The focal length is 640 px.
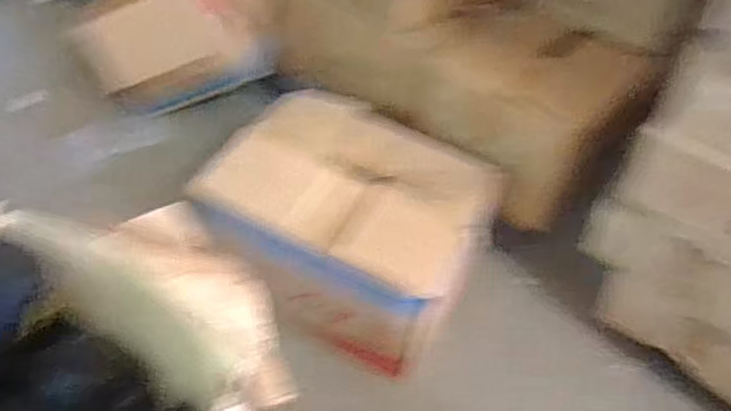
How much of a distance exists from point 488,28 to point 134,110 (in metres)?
1.23

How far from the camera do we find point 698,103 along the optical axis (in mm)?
1194

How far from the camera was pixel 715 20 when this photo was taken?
1162 mm

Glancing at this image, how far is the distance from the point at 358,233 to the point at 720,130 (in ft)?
2.38

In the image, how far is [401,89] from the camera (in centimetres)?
179.8

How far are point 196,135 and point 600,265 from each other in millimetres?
1408

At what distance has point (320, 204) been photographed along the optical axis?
4.867ft

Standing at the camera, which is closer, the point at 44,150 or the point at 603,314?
the point at 603,314

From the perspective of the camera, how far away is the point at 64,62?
2.15 metres

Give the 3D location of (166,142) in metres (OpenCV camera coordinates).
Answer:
(-0.696, -0.222, 2.251)

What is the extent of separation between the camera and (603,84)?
160.4 centimetres

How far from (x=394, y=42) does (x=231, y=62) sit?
0.65 meters

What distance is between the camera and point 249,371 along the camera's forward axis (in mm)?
754

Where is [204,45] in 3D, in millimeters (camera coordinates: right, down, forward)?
(-534, -531, 2131)

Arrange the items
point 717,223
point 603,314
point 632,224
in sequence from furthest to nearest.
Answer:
point 603,314 → point 632,224 → point 717,223

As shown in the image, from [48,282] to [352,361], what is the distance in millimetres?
780

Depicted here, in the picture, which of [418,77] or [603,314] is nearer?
[603,314]

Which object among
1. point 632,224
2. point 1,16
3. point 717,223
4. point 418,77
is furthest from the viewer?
point 1,16

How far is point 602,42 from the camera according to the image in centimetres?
161.9

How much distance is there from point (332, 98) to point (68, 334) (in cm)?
103.1

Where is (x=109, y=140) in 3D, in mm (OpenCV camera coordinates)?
(-882, -225, 2217)

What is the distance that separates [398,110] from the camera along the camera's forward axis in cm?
181.7

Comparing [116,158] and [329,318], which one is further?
[116,158]
